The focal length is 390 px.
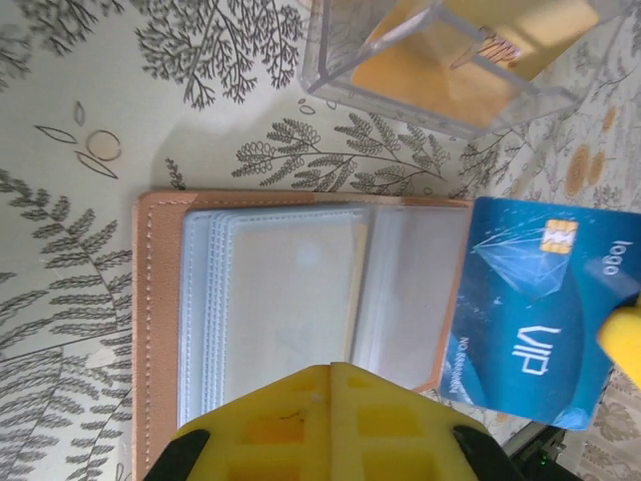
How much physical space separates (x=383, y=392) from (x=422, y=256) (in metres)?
0.10

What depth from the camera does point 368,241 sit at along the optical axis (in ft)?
0.49

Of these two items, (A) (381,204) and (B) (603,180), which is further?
(B) (603,180)

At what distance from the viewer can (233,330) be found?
0.390ft

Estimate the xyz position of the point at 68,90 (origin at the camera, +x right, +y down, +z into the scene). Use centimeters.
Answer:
(-5.8, -3.4, 8.7)

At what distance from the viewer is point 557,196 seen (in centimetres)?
28.2

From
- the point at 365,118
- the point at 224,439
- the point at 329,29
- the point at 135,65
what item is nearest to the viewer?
the point at 224,439

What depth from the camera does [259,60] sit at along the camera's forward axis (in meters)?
0.11

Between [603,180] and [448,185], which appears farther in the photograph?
[603,180]

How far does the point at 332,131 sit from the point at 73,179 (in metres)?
0.08

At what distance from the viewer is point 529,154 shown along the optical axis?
236 millimetres

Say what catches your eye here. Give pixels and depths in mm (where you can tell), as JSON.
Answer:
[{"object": "blue credit card", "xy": [521, 311]}, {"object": "card holder", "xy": [150, 301], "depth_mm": 106}]

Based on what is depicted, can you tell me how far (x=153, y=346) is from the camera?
4.32 inches

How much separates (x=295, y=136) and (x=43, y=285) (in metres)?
0.08

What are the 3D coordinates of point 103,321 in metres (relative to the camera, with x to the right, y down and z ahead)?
(-0.060, 0.022, 0.106)

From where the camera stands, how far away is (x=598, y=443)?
637mm

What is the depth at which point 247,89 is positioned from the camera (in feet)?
0.37

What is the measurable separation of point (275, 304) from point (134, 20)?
85 millimetres
